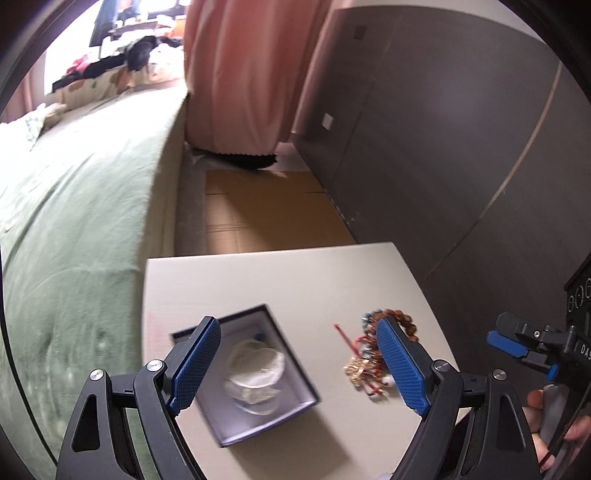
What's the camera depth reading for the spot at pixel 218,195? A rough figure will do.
The camera depth at the spot at pixel 218,195 is 1.08 m.

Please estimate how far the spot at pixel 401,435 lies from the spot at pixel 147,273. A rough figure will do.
Taking depth into account, the spot at pixel 401,435 and the spot at pixel 147,273 are 0.41 m apart.

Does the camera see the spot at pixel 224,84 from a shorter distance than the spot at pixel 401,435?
Nope.

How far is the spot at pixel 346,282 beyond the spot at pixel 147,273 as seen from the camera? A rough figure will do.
Seen from the camera, the spot at pixel 346,282 lies further off than the spot at pixel 147,273 by about 0.08 m.

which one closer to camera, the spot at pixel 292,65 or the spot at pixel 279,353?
In the comparison between the spot at pixel 292,65 and the spot at pixel 279,353, the closer to the camera is the spot at pixel 279,353.

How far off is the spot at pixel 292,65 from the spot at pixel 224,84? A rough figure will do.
The Euclidean distance from the spot at pixel 224,84 to the spot at pixel 292,65 measures 0.42 m.

